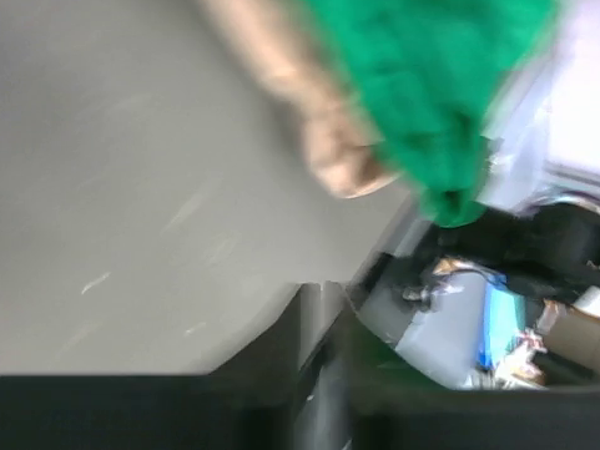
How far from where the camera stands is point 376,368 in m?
0.082

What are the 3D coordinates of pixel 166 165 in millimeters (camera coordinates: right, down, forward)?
(-59, -26, 217)

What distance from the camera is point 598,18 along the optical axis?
1.826 feet

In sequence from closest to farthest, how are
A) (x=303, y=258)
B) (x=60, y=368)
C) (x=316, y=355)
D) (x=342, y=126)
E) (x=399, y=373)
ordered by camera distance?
1. (x=399, y=373)
2. (x=316, y=355)
3. (x=60, y=368)
4. (x=342, y=126)
5. (x=303, y=258)

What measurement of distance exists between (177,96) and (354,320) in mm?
142

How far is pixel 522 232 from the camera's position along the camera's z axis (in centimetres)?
42.7

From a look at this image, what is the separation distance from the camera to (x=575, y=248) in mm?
394

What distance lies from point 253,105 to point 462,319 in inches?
21.35

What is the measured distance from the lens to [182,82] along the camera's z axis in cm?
20.9

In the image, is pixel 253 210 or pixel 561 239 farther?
pixel 561 239

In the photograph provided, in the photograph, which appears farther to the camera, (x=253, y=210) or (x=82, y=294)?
(x=253, y=210)

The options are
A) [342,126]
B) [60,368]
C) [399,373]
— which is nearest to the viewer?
[399,373]

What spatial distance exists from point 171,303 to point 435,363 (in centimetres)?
49.9

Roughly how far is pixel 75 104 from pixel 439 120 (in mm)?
156

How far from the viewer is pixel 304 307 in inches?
4.68

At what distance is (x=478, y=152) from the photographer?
0.247m

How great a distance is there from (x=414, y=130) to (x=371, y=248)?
18.0cm

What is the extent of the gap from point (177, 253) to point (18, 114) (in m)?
0.097

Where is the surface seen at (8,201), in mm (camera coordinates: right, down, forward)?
(-101, -8, 171)

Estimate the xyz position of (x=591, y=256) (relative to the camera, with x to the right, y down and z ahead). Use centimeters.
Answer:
(24.0, 2.6, 38.9)

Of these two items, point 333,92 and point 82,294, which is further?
point 333,92

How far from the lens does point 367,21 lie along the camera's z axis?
0.189m

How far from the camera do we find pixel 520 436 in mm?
31
